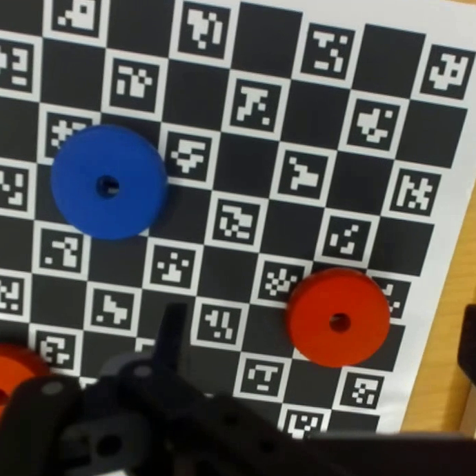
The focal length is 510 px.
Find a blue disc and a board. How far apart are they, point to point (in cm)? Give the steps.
Blue disc: pixel (108, 167), depth ≈ 16.2 cm
Board: pixel (316, 130), depth ≈ 16.9 cm
Difference across the image ≈ 6.9 cm
Depth difference = 16.9 - 16.2 = 0.7 cm
Total distance = sqrt(difference across the image^2 + depth difference^2) = sqrt(6.9^2 + 0.7^2) = 6.9 cm
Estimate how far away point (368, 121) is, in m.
0.169
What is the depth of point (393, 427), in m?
0.206
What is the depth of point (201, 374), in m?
0.197
